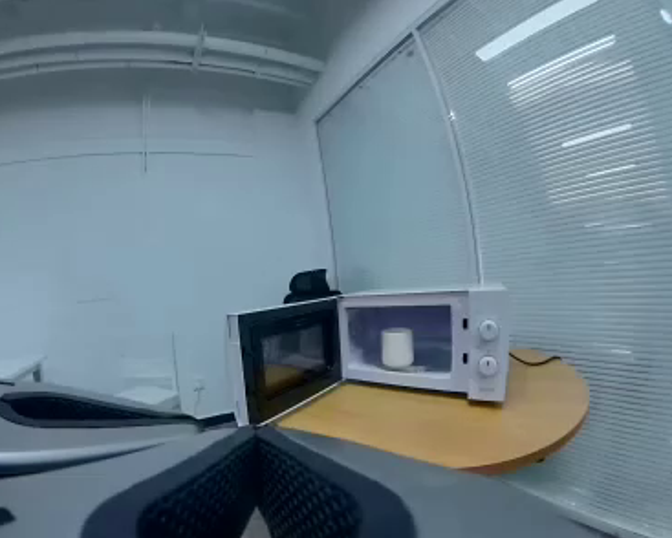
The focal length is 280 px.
nearer the camera? the point at (390, 227) or the cup at (400, 350) -> the cup at (400, 350)
checking depth order, the point at (231, 77) or the point at (75, 200) nearer the camera? -> the point at (75, 200)
Check the photo: how much farther is the point at (273, 247) than the point at (200, 288)? Roughly is fine. -> 0.4 m
distance camera the point at (359, 421)
Roughly is fine. -> 0.6 m
Report the point-to-point distance between the cup at (400, 350) and the point at (200, 288). Roughly is fine. -> 1.7 m
